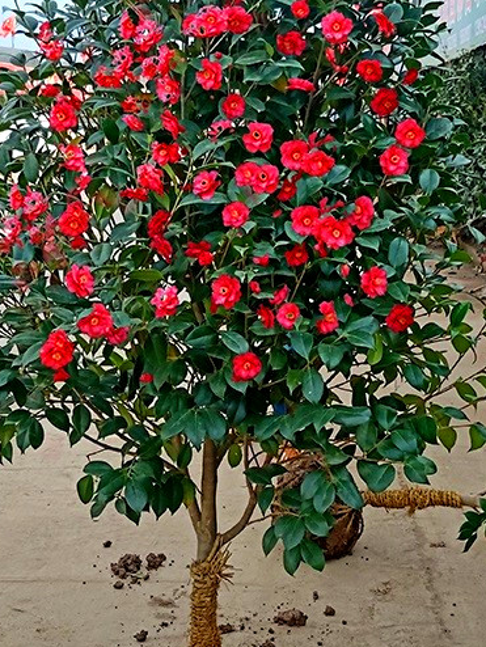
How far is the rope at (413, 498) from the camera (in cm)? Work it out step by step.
Edges: (364, 499), (464, 499)
True span ~ 31.3 cm
Apparent span = 464 - 364 = 100 px
Focal length ~ 1080 px
Depth = focal length * true span / apparent span = 1080 * 31.3 / 100 = 338.0 cm
